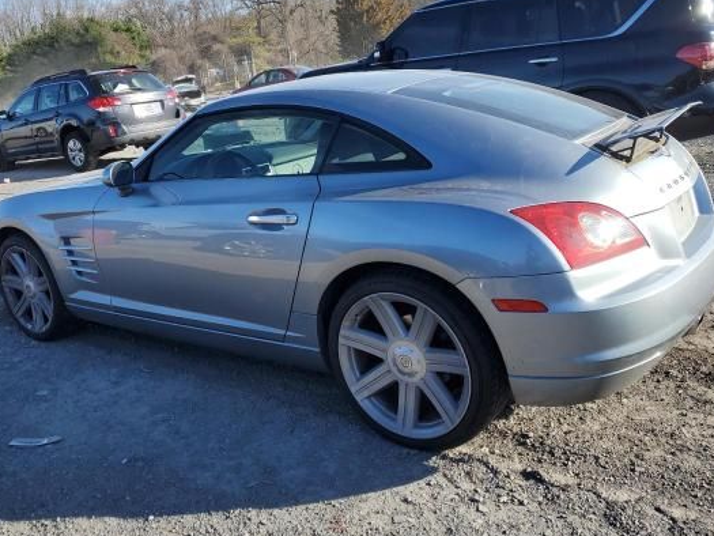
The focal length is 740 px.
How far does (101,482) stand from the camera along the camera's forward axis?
3143 mm

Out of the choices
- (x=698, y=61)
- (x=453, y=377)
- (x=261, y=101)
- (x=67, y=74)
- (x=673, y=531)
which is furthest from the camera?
(x=67, y=74)

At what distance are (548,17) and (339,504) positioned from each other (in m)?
6.40

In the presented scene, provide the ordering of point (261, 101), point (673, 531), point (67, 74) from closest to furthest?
1. point (673, 531)
2. point (261, 101)
3. point (67, 74)

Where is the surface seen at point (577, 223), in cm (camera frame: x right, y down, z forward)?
(80, -16, 271)

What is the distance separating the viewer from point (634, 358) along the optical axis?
275 centimetres

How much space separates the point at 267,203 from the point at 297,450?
3.69 feet

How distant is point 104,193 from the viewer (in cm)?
423

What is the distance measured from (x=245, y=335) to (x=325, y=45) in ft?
179

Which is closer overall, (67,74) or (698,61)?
(698,61)

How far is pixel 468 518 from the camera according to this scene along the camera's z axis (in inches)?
107

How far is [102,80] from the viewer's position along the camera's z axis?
1283 centimetres

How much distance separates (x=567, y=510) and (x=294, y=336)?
1.39 meters

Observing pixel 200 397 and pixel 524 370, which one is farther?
pixel 200 397

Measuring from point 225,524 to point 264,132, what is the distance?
189cm

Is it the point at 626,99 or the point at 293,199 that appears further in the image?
the point at 626,99

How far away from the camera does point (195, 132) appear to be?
3.96 m

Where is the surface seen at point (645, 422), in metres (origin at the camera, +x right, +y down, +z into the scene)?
(1.22, 0.65, 3.20)

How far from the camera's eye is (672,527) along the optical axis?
2.54 metres

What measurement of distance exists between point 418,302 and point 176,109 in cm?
1153

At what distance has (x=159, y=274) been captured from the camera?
3911 mm

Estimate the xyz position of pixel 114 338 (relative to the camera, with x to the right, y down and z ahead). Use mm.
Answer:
(-1564, 452, 4765)

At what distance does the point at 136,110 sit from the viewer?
12857mm
